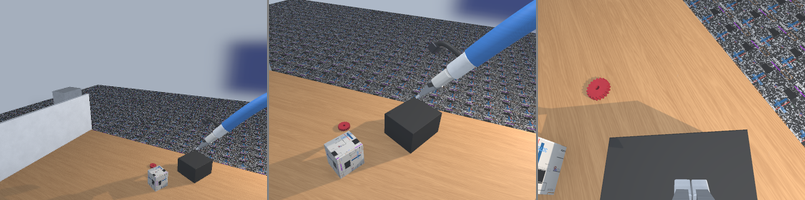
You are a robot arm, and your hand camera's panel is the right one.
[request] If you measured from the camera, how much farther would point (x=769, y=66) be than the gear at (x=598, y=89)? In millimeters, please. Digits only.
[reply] 822
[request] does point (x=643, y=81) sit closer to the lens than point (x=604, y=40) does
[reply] Yep
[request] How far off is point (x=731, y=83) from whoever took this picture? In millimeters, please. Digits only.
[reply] 316
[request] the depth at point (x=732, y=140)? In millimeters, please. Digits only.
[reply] 194
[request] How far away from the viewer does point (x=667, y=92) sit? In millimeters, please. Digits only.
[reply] 336
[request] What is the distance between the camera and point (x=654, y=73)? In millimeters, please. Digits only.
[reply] 359
